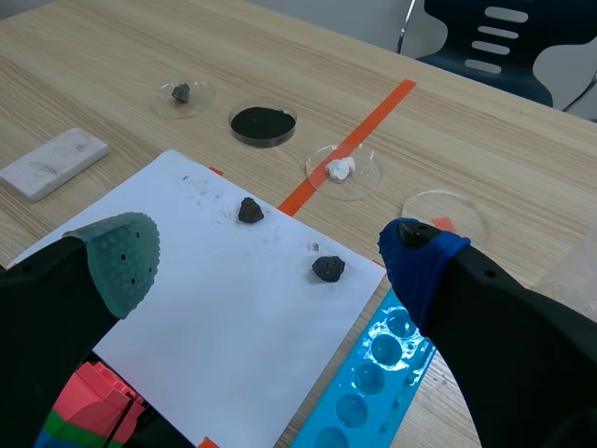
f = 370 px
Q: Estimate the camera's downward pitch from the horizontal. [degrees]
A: 53
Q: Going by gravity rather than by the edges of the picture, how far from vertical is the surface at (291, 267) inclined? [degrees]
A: 90
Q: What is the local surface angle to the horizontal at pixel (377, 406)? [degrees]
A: 4
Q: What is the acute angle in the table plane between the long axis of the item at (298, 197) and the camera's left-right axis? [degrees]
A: 54
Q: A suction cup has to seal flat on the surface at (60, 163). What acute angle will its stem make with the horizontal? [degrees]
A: 89
